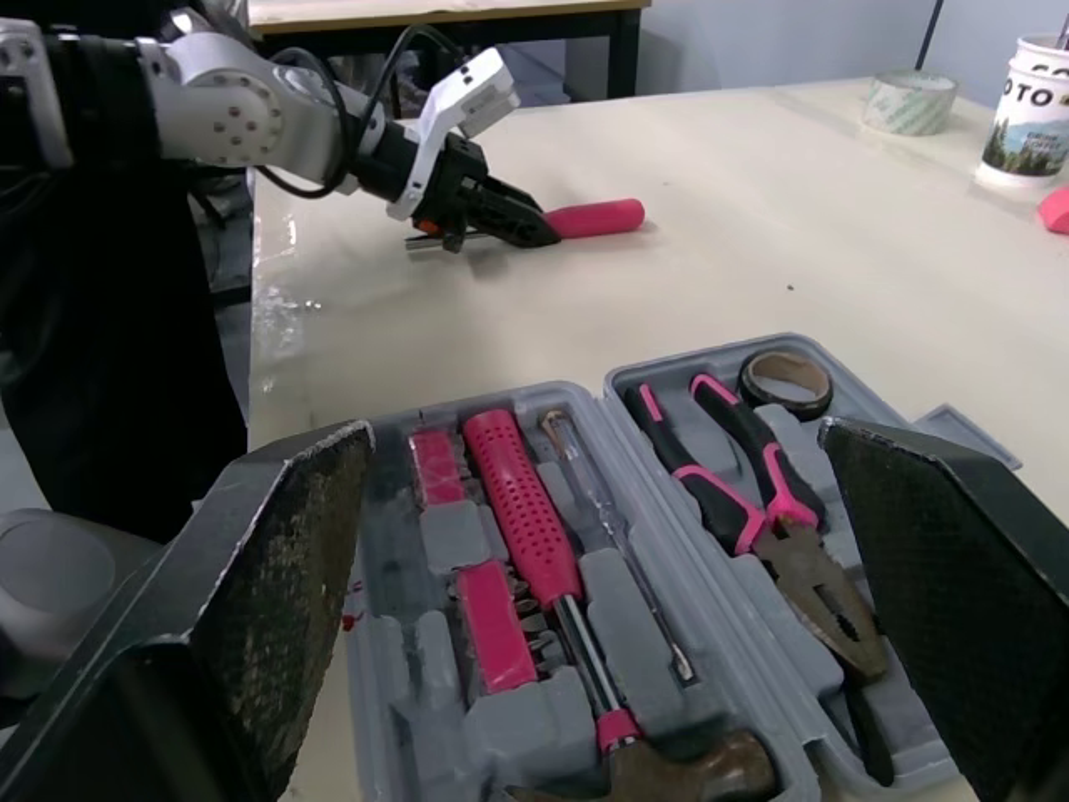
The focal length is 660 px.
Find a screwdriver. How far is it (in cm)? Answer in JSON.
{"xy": [562, 433], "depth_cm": 28.9}
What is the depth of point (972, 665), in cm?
6.7
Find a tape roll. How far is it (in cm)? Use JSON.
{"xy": [911, 101], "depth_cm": 65.6}
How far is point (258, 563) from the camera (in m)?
0.063
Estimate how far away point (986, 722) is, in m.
0.066
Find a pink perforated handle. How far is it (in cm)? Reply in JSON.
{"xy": [528, 522], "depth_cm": 24.7}
